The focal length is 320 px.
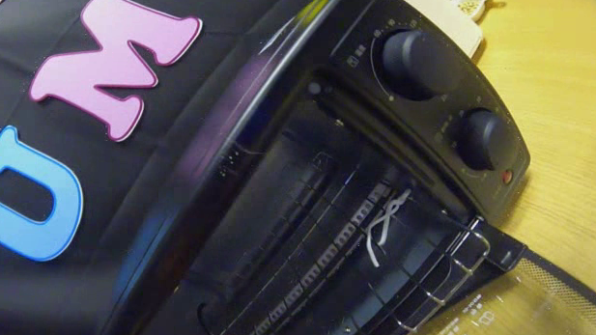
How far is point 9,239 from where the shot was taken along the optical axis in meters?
0.498

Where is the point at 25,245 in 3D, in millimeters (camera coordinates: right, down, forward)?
(-630, 183, 516)

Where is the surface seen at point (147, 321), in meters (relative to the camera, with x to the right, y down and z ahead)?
(-0.066, 0.078, 0.113)

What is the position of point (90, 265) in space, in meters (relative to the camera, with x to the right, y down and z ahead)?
(-0.471, 0.244, 0.576)

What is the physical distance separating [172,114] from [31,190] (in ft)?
1.262

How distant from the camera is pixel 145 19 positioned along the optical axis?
22.76 inches

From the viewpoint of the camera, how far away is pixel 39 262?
1.731 ft

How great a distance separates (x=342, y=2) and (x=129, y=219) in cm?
66.0

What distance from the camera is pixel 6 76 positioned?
1.566 ft

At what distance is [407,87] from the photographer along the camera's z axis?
0.123 m

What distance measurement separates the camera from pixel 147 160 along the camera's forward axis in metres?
0.615

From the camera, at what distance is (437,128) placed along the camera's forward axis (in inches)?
5.47

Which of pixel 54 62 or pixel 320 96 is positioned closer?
pixel 320 96

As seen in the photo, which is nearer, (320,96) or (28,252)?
(320,96)

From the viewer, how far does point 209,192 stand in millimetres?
106

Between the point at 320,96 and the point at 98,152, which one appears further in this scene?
the point at 98,152

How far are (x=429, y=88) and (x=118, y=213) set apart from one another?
2.192 feet

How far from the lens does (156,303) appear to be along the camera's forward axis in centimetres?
11.1

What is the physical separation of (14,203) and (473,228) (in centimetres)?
82.4

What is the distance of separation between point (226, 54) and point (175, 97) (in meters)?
0.154

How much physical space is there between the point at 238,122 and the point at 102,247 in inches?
26.39
